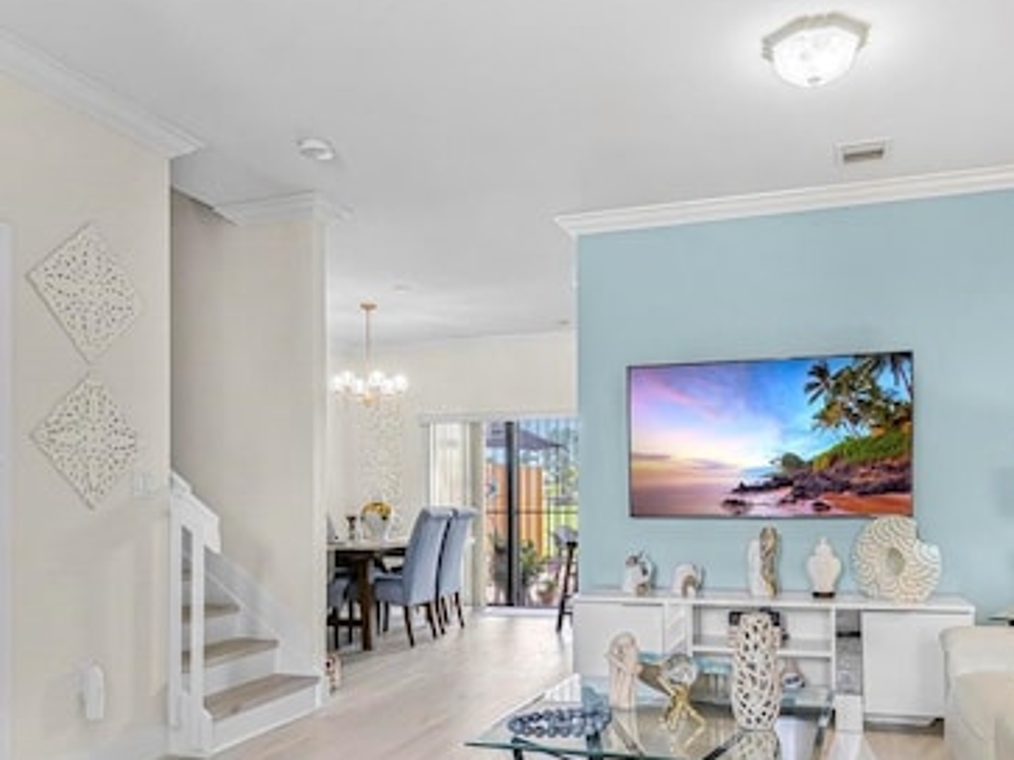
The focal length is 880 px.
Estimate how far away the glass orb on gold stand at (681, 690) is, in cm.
262.3
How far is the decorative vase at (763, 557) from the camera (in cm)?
443.4
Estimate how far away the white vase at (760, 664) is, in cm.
248.6
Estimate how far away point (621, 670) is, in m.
2.744
